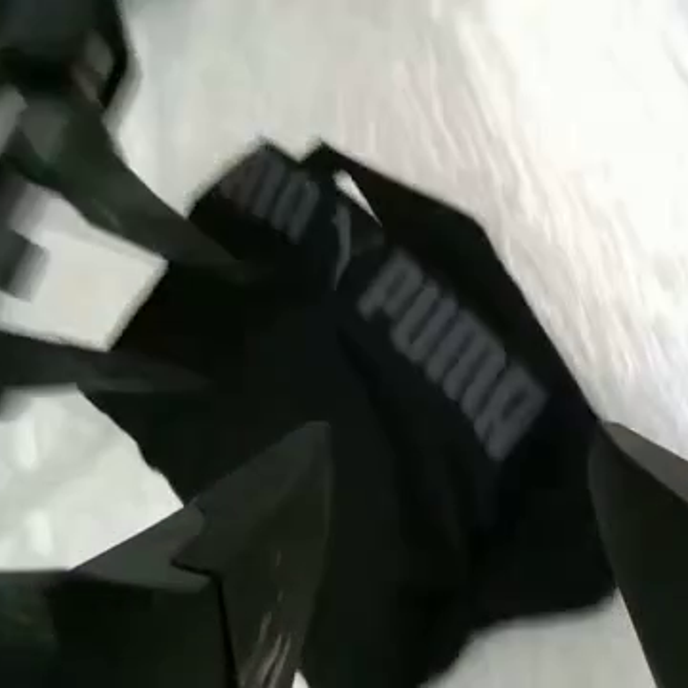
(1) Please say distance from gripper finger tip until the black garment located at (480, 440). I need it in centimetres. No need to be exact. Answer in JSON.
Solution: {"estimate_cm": 12}
